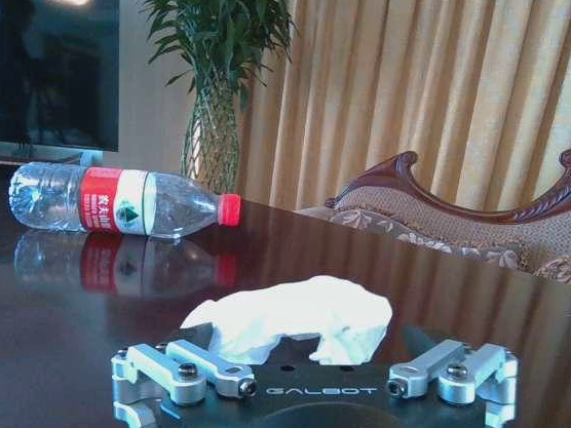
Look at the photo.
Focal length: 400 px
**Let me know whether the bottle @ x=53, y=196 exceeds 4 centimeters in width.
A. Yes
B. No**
A. Yes

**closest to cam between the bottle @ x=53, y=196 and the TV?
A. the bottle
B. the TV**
A. the bottle

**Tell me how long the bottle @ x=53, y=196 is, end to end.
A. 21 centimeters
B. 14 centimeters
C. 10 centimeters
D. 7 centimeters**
A. 21 centimeters

